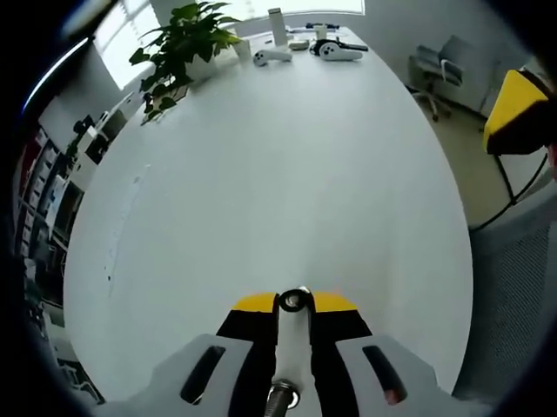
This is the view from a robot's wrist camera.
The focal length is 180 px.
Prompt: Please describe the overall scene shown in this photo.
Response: The photo is a wide-angle view over a large, mostly empty pale table in an indoor room. A leafy green plant and a few small items sit toward the far end, with windows beyond and cluttered shelves to the left. Gripper fingers with yellow tips are visible at the bottom.

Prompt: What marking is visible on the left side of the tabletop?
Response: A thin, faint, irregular line

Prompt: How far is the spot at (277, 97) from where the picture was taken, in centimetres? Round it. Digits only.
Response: 34

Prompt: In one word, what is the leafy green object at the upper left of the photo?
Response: Plant

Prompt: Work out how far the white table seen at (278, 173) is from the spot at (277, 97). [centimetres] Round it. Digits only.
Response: 21

